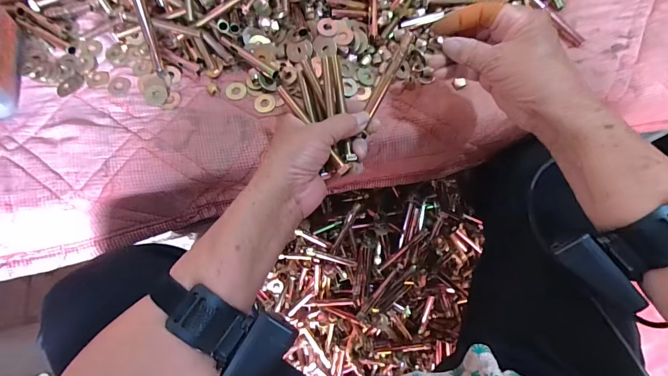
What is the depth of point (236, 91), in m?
0.408
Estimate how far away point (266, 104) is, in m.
0.402
